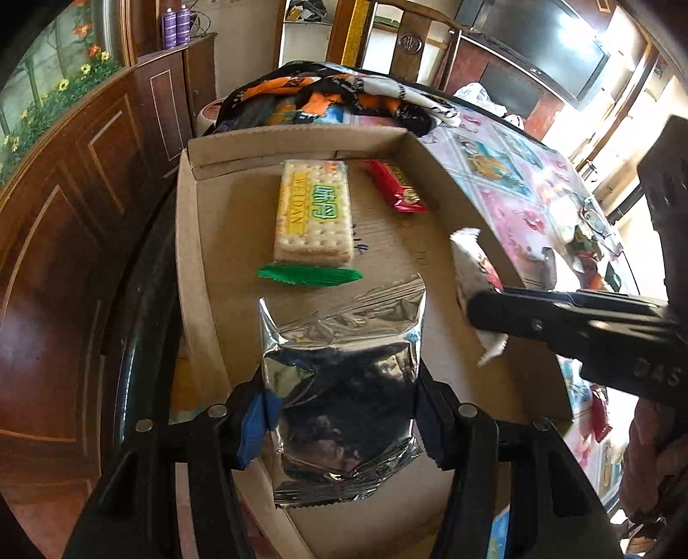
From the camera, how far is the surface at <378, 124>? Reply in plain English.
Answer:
Maybe 304 millimeters.
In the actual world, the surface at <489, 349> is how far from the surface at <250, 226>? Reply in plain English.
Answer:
That's roughly 168 millimeters.
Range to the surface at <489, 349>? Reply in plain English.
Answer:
Its depth is about 117 millimeters.
